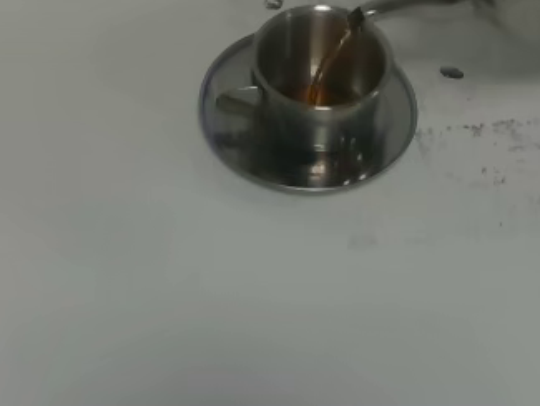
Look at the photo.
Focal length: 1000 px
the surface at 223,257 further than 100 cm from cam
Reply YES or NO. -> NO
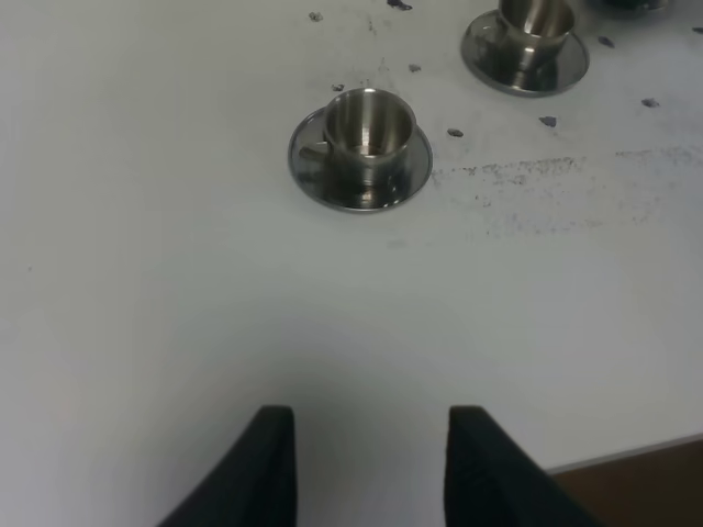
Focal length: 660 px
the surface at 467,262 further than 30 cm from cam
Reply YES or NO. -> YES
